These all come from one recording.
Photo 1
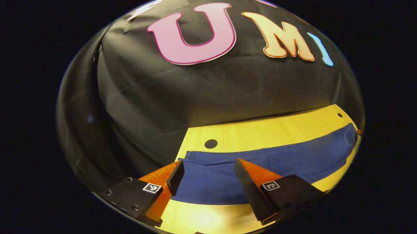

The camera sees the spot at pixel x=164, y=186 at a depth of 7 cm.
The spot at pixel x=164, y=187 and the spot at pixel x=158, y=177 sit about 2 cm from each other.
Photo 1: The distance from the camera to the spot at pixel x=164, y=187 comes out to 7 cm.
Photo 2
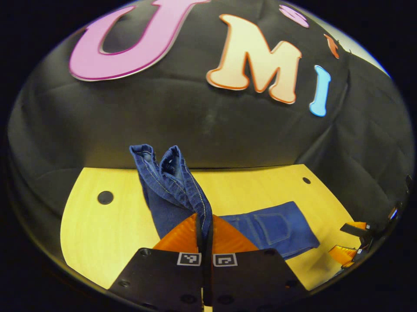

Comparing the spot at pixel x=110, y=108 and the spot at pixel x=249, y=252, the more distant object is the spot at pixel x=110, y=108.
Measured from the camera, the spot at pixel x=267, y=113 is 41 cm away.
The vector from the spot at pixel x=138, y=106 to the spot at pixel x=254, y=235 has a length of 45 cm.
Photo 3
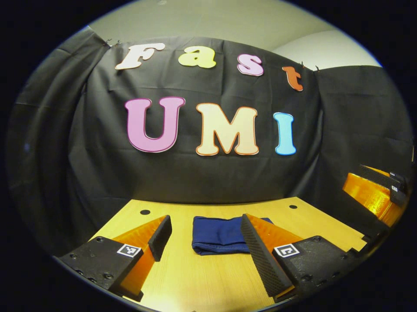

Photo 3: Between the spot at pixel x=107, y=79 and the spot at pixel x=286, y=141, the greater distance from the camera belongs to the spot at pixel x=286, y=141.
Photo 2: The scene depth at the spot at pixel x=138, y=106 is 28 cm.
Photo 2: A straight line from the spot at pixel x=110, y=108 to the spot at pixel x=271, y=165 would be 64 cm long.
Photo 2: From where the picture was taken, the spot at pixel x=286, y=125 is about 46 cm away.
